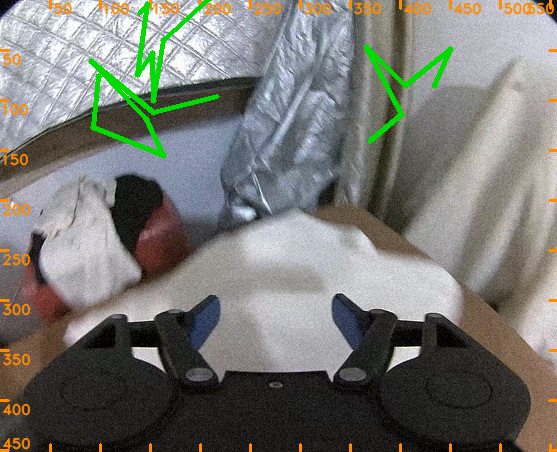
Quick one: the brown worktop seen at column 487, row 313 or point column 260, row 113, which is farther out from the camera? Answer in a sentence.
Comparing the brown worktop seen at column 487, row 313 and point column 260, row 113, the more distant object is point column 260, row 113.
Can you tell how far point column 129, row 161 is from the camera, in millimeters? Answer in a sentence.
The camera is separated from point column 129, row 161 by 646 millimeters.
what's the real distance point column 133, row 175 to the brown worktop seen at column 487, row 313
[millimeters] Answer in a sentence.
The direct distance between point column 133, row 175 and the brown worktop seen at column 487, row 313 works out to 1019 millimeters.
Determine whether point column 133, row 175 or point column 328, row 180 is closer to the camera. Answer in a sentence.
Checking point column 133, row 175 against point column 328, row 180, the one with less depth is point column 133, row 175.
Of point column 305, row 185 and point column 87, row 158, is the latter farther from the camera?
No.
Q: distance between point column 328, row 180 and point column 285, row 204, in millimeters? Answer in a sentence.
A straight line from point column 328, row 180 to point column 285, row 204 would be 198 millimeters long.
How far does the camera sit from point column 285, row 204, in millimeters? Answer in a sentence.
Point column 285, row 204 lies at roughly 940 millimeters from the camera.
